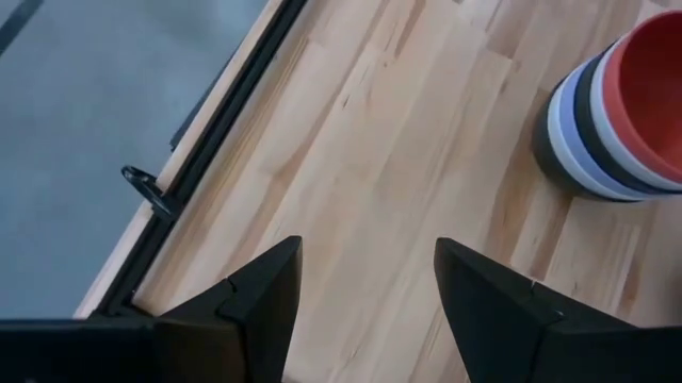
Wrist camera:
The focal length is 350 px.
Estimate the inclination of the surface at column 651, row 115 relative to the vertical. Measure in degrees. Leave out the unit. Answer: 66
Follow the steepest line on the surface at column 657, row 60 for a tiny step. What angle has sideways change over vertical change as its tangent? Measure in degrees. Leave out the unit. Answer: 41
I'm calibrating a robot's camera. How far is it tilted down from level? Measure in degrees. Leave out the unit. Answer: 78
